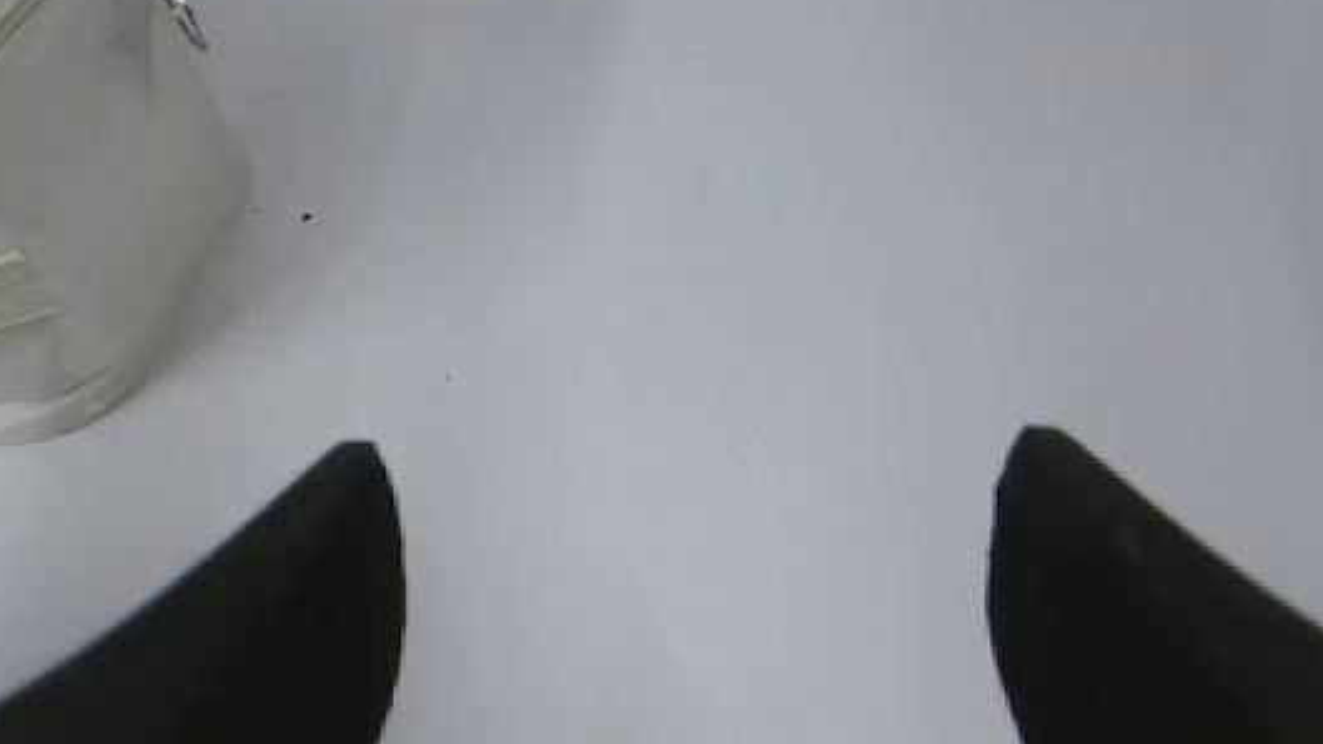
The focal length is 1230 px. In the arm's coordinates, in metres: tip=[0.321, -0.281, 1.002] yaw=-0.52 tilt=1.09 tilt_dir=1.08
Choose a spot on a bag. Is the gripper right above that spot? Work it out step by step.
Bag: pixel (73, 164)
Spot straight below the gripper: below the image
Error right in the image: about -0.176 m
Error up in the image: about 0.182 m
Image right, in the arm's axes = (cos(yaw), sin(yaw)) = (cos(-0.52), sin(-0.52)) = (0.868, -0.497)
Image up, in the arm's axes = (-sin(yaw), cos(yaw)) = (0.497, 0.868)
Move = error right * image right + error up * image up = -0.176 * (0.868, -0.497) + 0.182 * (0.497, 0.868) = (-0.062, 0.245) m
New position = tip + move = (0.321, -0.281) + (-0.062, 0.245) = (0.259, -0.036) m
Length of the move = sqrt((-0.062)^2 + 0.245^2) = 0.253 m
Lined up (within 0.02 m)? 0.253 >= 0.02, so no
